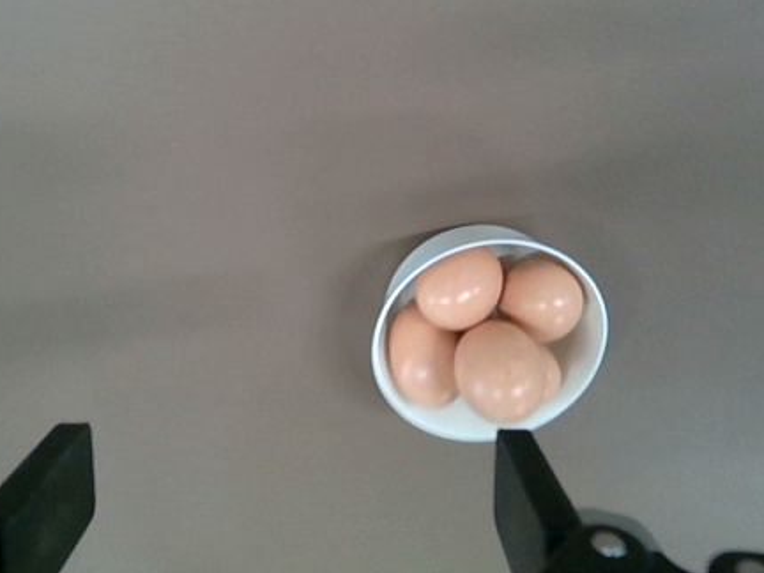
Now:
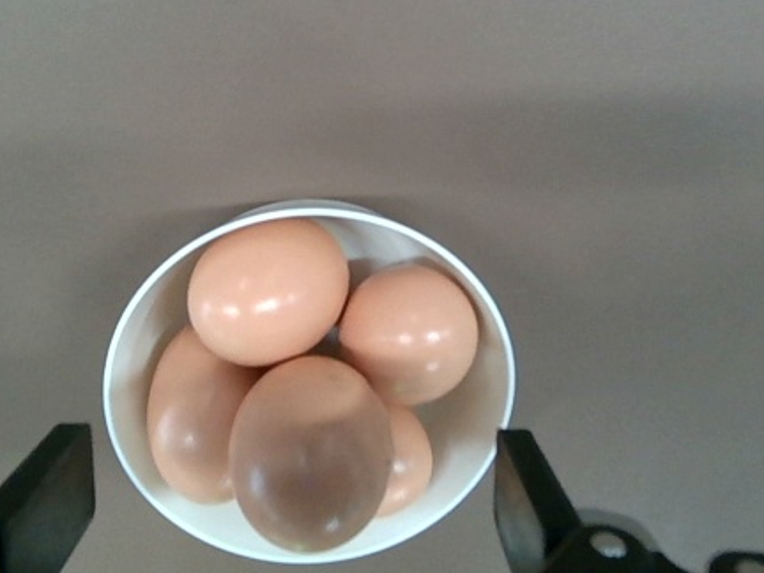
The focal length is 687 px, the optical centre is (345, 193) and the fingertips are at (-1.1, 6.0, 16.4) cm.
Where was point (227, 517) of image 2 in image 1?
[454, 414]
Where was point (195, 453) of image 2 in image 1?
[428, 380]
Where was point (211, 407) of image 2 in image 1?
[435, 354]
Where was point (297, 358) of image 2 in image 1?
[481, 322]
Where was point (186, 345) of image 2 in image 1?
[409, 321]
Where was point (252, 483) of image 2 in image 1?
[475, 389]
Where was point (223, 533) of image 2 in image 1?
[453, 425]
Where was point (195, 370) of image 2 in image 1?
[421, 335]
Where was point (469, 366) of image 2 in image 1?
[579, 316]
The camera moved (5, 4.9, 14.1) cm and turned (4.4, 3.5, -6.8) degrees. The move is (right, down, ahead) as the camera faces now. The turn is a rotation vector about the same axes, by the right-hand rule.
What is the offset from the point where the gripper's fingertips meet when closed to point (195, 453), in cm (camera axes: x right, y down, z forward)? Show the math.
Same point in image 1: (428, 380)
Lens distortion: small
Corrected for the turn = (428, 380) rotated by (-4.4, -3.5, 6.8) degrees = (361, 443)
Disparity in x = 361 - 195 = 166 px
Pixels from centre = 361 - 345 = 16 px
Depth = (focal length * move right - pixels from centre * move ahead) / disparity = (687 * 5 - 16 * 14.1) / 166 = (3435 - 225.6) / 166 = 3209.4 / 166 = 19.3 cm
Right of the camera = (x - centre x) * depth / focal length = (195 - 345) * 19.3 / 687 = -4.2 cm
Down from the camera = (y - centre y) * depth / focal length = (453 - 193) * 19.3 / 687 = 7.3 cm
From the fingertips = (right, down, depth) - fingertips = (-4.2, 7.3, 19.3) - (-1.1, 6.0, 16.4) = (-3.1, 1.3, 2.9) cm
Would closing now pinch that exact spot? no
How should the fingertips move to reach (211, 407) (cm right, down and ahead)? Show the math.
Same point in image 1: (435, 354)
Lens distortion: small
Corrected for the turn = (435, 354) rotated by (-4.4, -3.5, 6.8) degrees = (371, 417)
Disparity in x = 371 - 211 = 160 px
Pixels from centre = 371 - 345 = 26 px
Depth = (focal length * move right - pixels from centre * move ahead) / disparity = (687 * 5 - 26 * 14.1) / 160 = (3435 - 366.6) / 160 = 3068.4 / 160 = 19.2 cm
Right of the camera = (x - centre x) * depth / focal length = (211 - 345) * 19.2 / 687 = -3.7 cm
Down from the camera = (y - centre y) * depth / focal length = (407 - 193) * 19.2 / 687 = 6.0 cm
From the fingertips = (right, down, depth) - fingertips = (-3.7, 6.0, 19.2) - (-1.1, 6.0, 16.4) = (-2.6, 0.0, 2.8) cm
Would closing now pinch that exact spot? no
